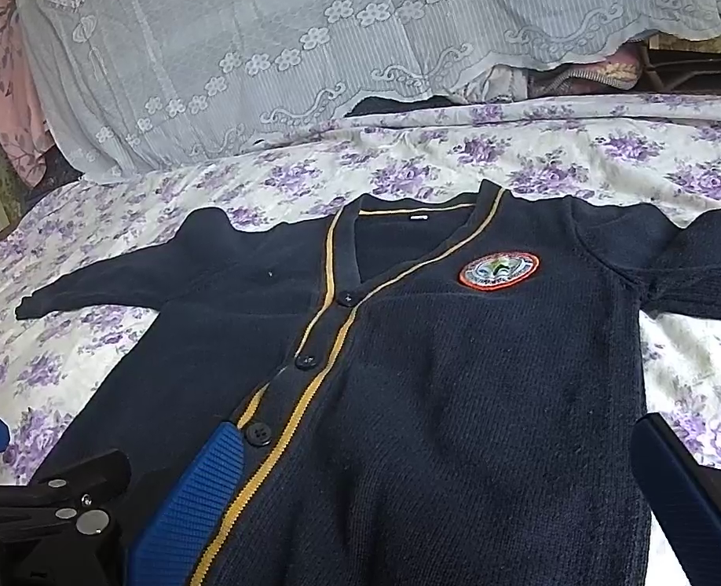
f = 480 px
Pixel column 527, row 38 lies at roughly 57.2 cm from the camera.
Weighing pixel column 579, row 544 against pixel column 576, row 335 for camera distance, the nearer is pixel column 579, row 544.
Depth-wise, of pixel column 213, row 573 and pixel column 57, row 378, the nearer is pixel column 213, row 573.
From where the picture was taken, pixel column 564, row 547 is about 13.5 cm away.
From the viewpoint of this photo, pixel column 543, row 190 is 40.6 cm away.
